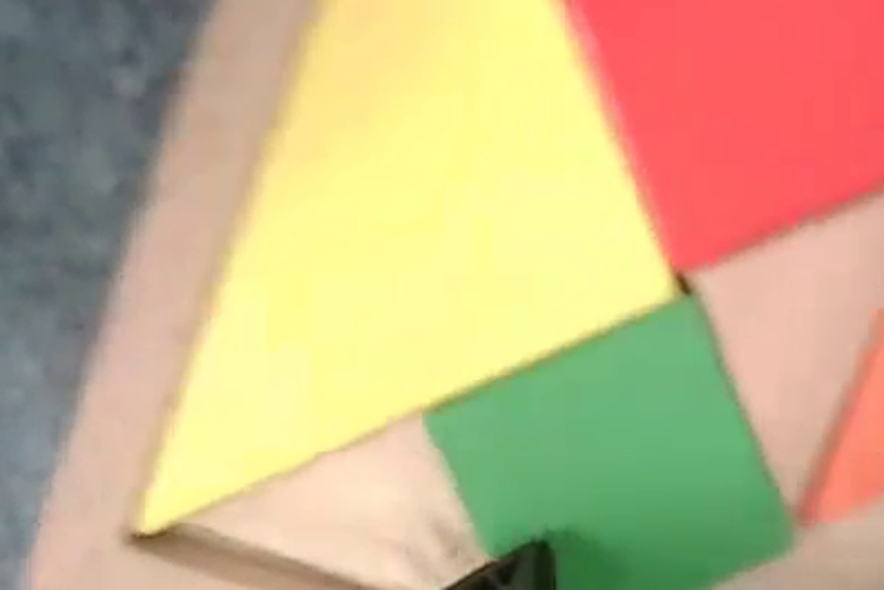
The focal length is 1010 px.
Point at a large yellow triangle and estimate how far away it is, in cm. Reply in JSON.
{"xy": [425, 215], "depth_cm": 12.8}
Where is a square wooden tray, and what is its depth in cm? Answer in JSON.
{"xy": [195, 215], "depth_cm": 12.4}
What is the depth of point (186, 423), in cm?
12.8
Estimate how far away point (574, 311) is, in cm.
13.2
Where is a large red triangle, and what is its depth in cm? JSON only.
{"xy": [824, 36], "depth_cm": 13.1}
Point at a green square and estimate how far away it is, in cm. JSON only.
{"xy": [612, 470], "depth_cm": 13.6}
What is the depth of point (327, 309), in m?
0.13
